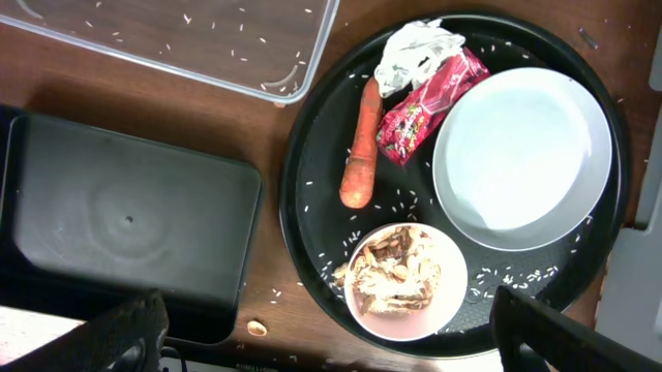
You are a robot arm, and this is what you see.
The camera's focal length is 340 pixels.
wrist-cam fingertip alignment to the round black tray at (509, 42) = right 0.180 meters, then up 0.055 meters
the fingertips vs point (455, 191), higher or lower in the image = lower
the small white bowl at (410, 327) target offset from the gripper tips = right 0.080 meters, then down 0.207 meters, then forward 0.173 meters
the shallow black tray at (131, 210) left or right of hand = left
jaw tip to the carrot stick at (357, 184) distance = 0.234 meters
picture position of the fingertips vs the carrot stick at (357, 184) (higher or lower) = lower
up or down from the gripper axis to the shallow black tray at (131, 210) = down
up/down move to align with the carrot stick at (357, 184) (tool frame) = down 0.069 meters
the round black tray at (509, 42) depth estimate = 0.338 meters
